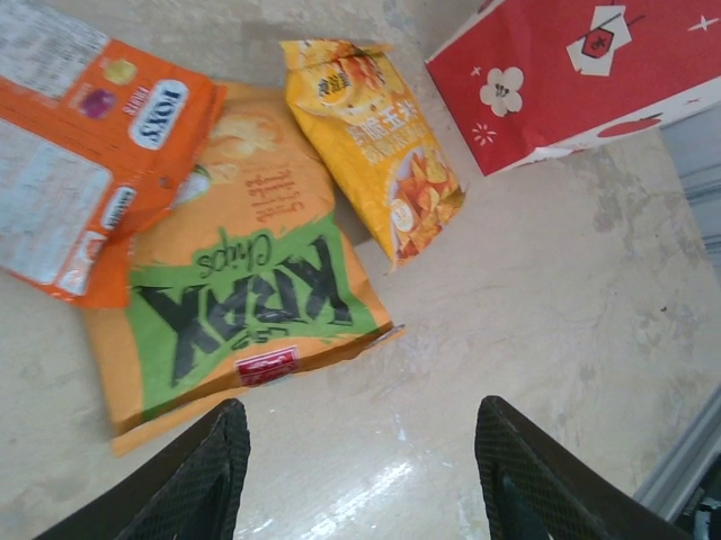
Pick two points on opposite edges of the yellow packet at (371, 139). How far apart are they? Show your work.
Real span: about 14.3 cm
Opposite edges: (318, 38), (427, 245)
Span in pixels = sqrt((427 - 318)^2 + (245 - 38)^2) = 234 px
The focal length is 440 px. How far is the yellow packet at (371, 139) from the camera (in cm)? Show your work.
Distance from the camera = focal length * real span / span in pixels = 440 * 14.3 / 234 = 26.9 cm
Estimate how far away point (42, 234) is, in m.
0.184
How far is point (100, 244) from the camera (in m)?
0.196
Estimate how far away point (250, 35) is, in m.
0.291
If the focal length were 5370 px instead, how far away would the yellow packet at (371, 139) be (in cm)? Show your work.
Distance from the camera = focal length * real span / span in pixels = 5370 * 14.3 / 234 = 328.2 cm
